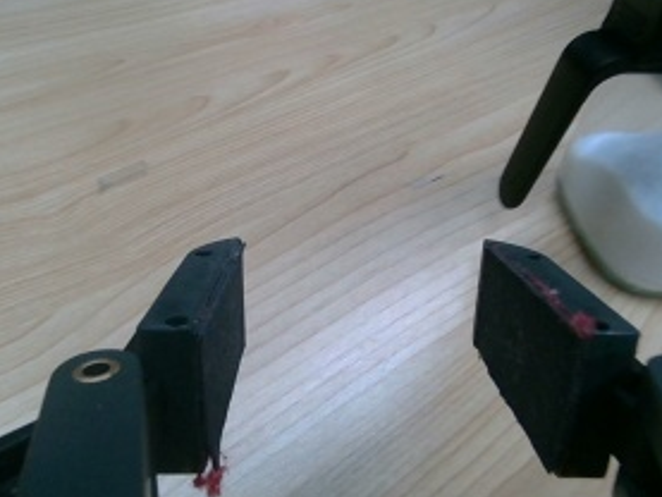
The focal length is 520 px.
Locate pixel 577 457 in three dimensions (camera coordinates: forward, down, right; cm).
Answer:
(7.4, 3.0, 3.5)

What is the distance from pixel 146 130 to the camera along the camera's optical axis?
9.25 inches

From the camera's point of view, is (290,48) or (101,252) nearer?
(101,252)

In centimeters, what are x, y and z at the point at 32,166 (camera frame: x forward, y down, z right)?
(21.2, -3.5, -12.5)

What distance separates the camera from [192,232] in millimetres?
190

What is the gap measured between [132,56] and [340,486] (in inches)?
10.08

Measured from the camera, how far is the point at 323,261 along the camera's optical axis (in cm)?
18.4

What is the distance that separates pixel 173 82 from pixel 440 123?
5.47 inches

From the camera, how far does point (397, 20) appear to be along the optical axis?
1.126ft

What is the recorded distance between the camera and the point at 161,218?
0.194 m

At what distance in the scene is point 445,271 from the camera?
184 mm

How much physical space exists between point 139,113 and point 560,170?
0.625ft

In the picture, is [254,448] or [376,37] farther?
[376,37]

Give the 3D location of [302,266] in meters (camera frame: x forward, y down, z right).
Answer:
(0.181, 0.006, -0.010)

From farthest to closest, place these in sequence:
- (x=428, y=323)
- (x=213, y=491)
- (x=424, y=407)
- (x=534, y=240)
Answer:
(x=534, y=240), (x=428, y=323), (x=424, y=407), (x=213, y=491)

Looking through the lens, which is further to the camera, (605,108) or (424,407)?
(605,108)

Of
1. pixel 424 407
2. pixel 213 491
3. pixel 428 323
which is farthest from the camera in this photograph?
pixel 428 323

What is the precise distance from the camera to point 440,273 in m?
0.183

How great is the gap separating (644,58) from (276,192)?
12.9cm

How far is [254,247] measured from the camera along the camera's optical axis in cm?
18.7

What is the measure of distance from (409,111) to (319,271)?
0.119 m

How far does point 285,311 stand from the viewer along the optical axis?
16.7 centimetres
